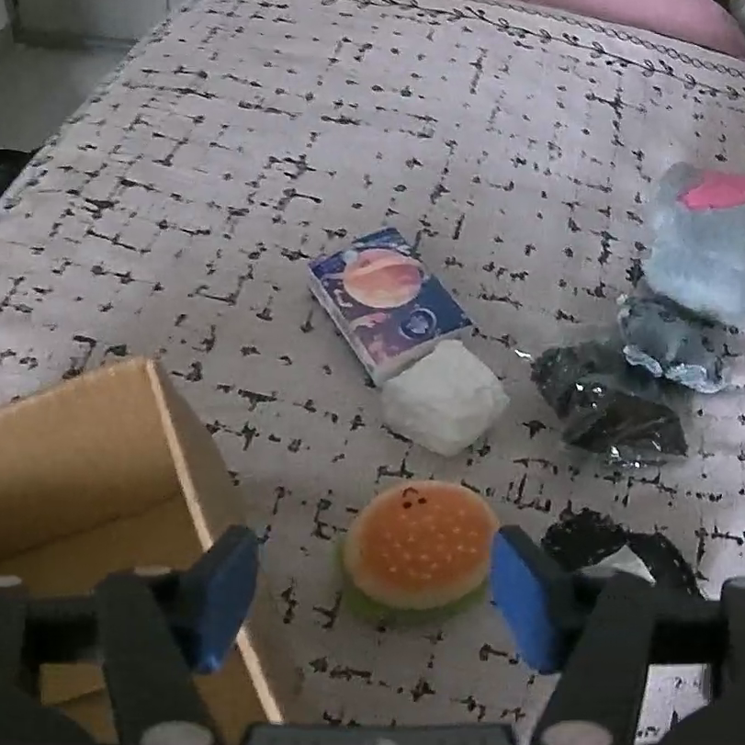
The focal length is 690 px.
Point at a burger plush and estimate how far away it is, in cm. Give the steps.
Pixel: (419, 556)
Opposite edges: (403, 612), (432, 480)
Apparent span = sqrt((432 - 403)^2 + (612 - 480)^2) = 135 px
True span ≈ 5.1 cm
Depth = focal length * true span / apparent span = 690 * 5.1 / 135 = 26.1 cm
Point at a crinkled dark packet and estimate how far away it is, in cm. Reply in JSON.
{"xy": [607, 409], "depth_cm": 26.5}
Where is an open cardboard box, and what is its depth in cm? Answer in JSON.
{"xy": [10, 501], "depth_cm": 22.9}
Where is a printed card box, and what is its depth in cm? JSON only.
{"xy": [387, 303], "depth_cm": 31.6}
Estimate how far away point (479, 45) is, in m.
0.45
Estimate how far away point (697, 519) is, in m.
0.27
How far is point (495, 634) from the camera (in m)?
0.26
